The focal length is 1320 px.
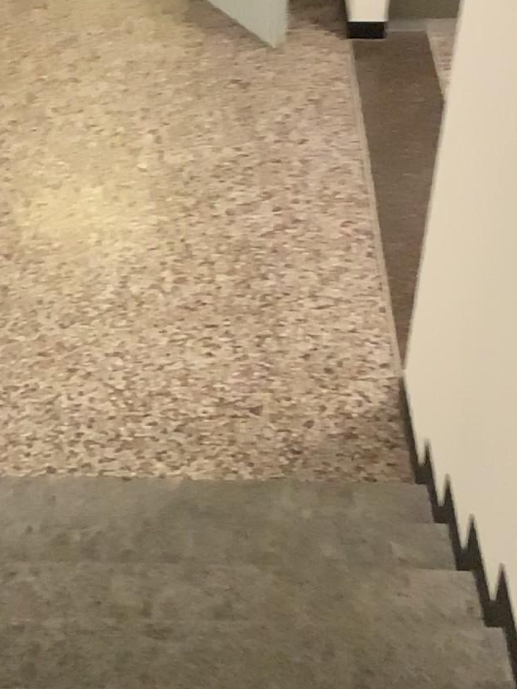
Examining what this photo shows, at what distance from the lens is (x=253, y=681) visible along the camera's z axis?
286cm

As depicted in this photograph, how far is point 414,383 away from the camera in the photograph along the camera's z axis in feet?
13.4

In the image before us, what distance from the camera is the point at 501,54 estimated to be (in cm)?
311

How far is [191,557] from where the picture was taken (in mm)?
3533

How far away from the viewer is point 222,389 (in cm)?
460

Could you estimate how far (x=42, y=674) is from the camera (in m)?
2.85

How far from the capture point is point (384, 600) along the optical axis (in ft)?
10.8

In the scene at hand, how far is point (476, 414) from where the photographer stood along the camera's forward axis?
11.1 ft

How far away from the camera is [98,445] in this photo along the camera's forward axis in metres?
4.34
